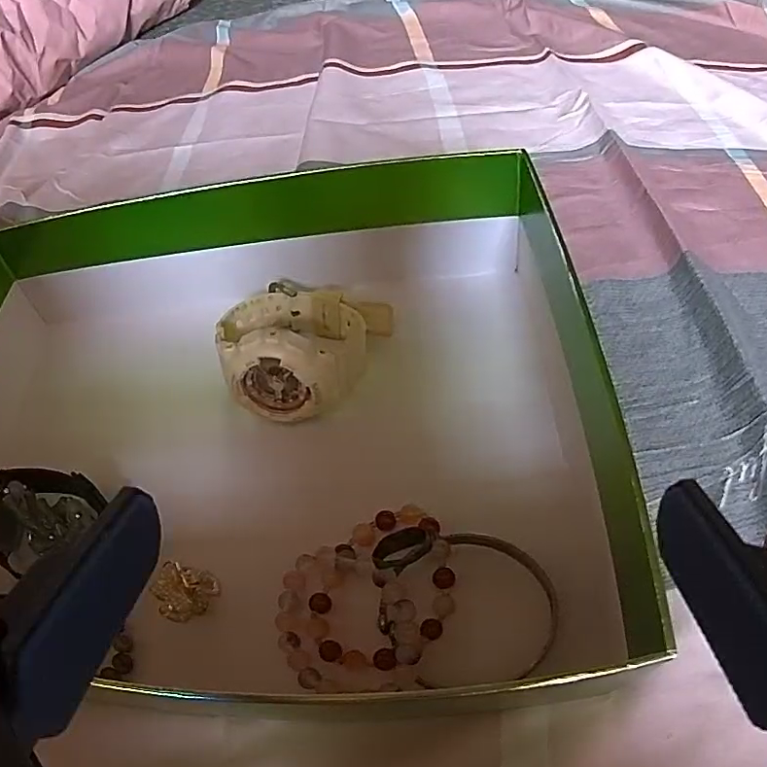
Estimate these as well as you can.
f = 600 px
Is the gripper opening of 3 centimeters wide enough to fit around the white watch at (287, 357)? No.
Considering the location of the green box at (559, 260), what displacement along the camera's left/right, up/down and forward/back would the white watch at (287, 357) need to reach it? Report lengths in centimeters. 10.0 centimeters right, 3.6 centimeters up, 2.0 centimeters back.
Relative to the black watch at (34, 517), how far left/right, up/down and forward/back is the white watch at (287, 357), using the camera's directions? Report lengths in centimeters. 11.5 centimeters right, 7.1 centimeters up, 1.6 centimeters forward.
